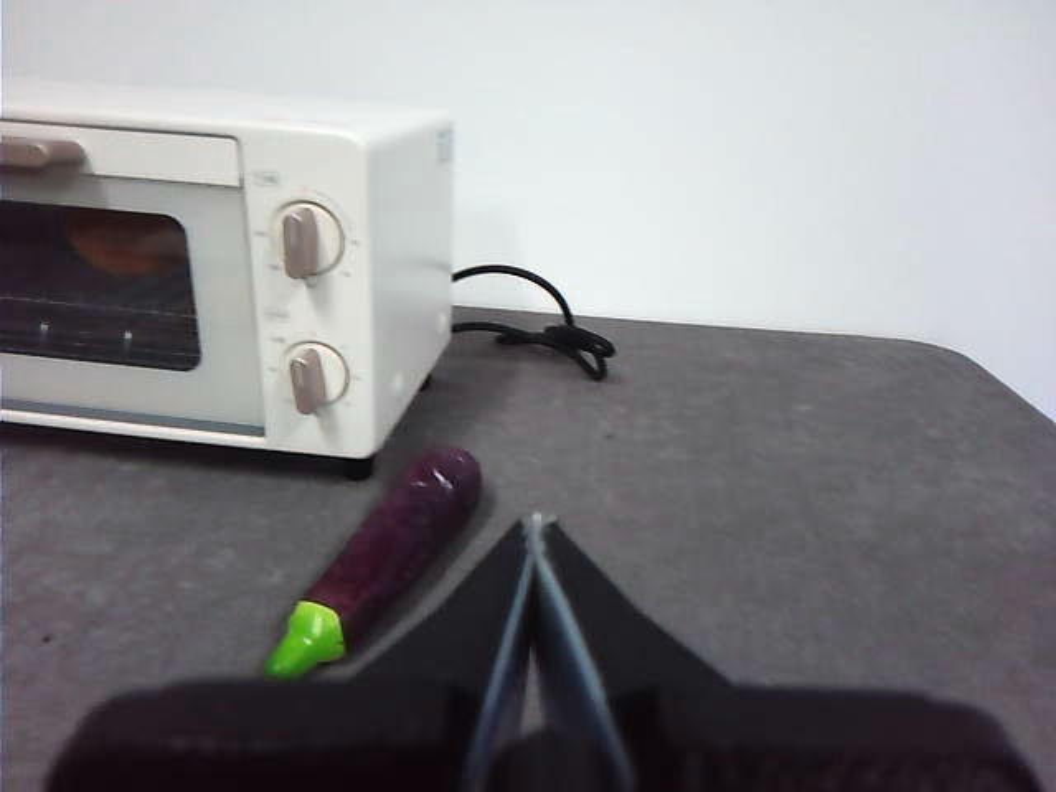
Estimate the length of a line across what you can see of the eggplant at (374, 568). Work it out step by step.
Physical span ≈ 3.5 cm
Endpoints: (346, 544), (403, 594)
Span in the image = sqrt((403 - 346)^2 + (594 - 544)^2) = 76 px
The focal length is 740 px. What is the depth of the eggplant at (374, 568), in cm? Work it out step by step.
Depth = focal length * physical span / span in the image = 740 * 3.5 / 76 = 34.1 cm
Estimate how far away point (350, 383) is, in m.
0.412
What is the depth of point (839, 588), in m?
0.399
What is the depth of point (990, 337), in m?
0.790
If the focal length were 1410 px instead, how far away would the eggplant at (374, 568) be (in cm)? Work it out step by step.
Depth = focal length * physical span / span in the image = 1410 * 3.5 / 76 = 64.9 cm
